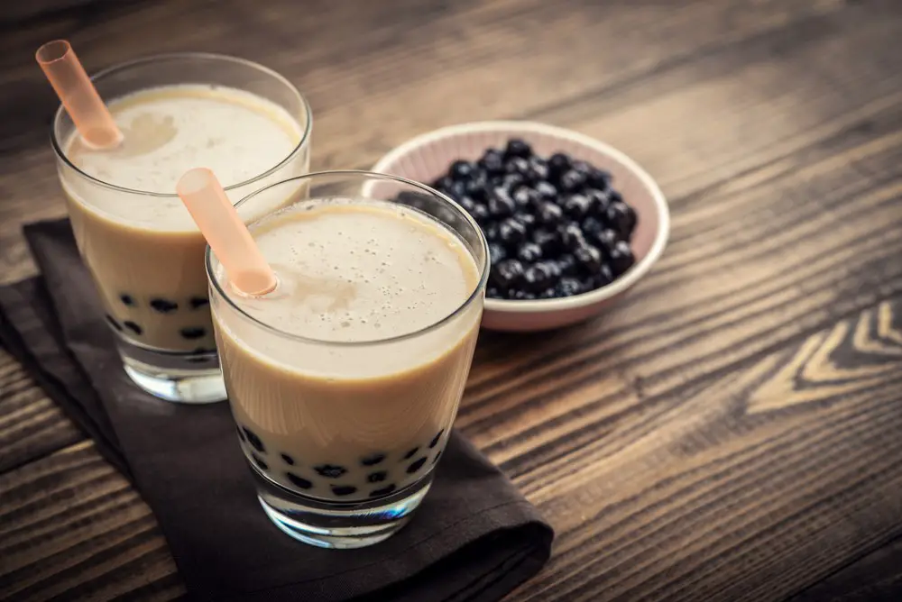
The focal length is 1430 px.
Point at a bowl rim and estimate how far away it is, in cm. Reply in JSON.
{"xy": [584, 141], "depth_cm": 57.8}
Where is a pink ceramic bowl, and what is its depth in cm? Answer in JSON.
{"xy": [543, 142], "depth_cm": 58.4}
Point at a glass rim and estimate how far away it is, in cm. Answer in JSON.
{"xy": [363, 342], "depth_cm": 37.5}
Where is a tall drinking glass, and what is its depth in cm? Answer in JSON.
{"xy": [350, 350], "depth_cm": 37.9}
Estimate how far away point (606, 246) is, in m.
0.527
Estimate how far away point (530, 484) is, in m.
0.468
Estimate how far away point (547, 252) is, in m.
0.530
